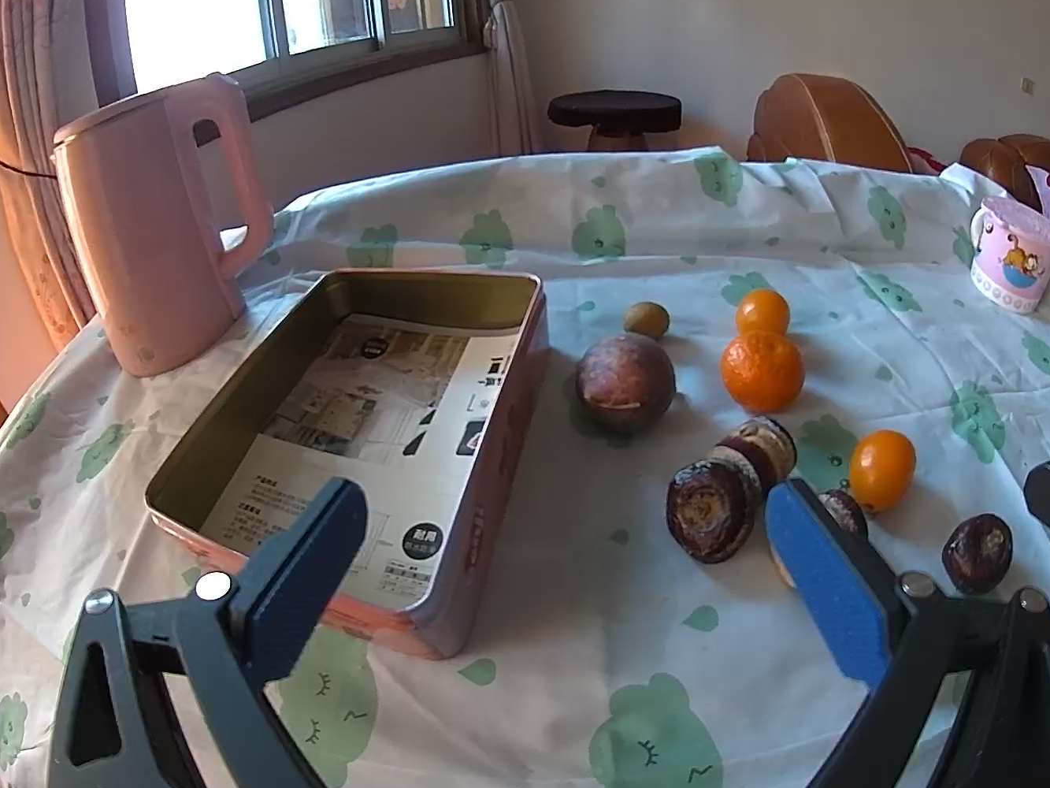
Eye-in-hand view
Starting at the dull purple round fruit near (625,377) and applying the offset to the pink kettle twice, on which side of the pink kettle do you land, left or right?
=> left
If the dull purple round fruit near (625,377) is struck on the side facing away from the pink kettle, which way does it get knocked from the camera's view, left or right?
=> left
